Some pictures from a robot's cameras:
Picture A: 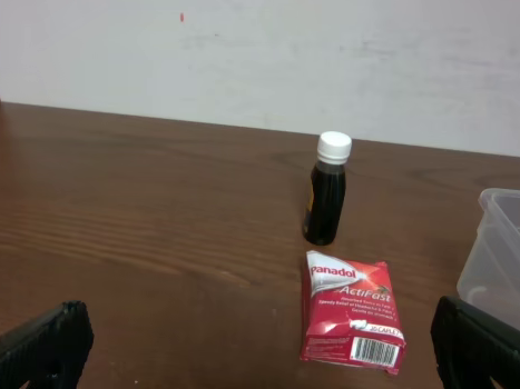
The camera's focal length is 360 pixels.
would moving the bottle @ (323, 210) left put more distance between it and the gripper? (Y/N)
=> N
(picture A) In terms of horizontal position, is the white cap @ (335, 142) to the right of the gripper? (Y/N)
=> Y
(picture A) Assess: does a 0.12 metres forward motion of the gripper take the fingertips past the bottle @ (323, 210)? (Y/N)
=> N
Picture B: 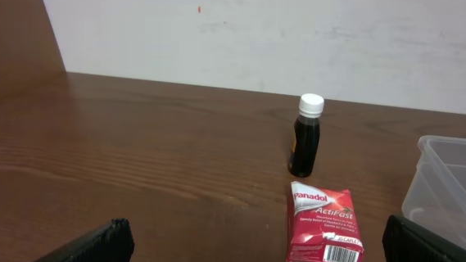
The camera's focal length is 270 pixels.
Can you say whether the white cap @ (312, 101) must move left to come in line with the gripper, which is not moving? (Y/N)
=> Y
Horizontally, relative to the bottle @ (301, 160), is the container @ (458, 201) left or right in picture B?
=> Right
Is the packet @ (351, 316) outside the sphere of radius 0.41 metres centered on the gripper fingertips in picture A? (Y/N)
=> N
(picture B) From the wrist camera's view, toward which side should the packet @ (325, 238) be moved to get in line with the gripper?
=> Left
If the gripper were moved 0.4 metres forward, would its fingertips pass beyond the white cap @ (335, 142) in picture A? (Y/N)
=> Y
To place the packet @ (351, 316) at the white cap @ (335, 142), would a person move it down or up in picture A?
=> Up
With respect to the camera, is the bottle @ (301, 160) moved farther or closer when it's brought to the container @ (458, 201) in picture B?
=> Closer
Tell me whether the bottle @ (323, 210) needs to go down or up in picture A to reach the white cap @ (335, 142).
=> Up
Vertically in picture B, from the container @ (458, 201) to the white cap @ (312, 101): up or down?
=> Up
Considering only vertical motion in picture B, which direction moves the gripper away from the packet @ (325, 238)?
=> Up
